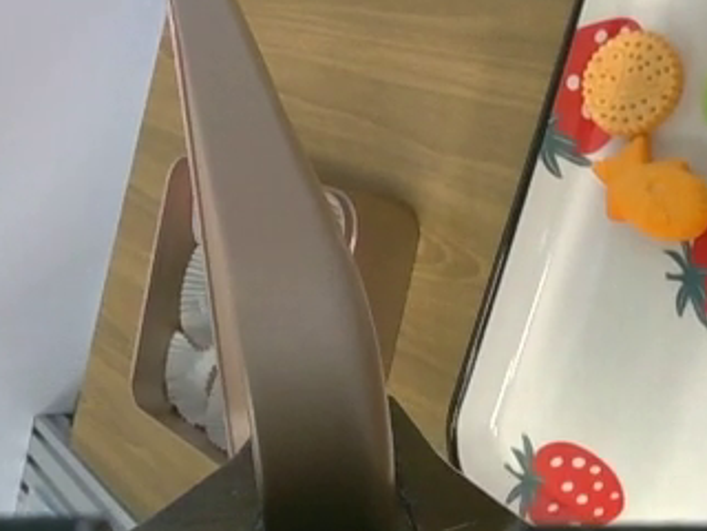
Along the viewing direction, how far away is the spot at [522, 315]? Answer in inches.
17.5 inches
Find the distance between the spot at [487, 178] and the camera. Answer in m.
0.473 metres
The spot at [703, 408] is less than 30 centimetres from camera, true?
no
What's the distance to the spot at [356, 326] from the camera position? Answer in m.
0.090 metres
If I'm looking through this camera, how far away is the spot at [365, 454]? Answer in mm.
87 millimetres
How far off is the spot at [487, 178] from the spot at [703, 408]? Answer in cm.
16.6 centimetres
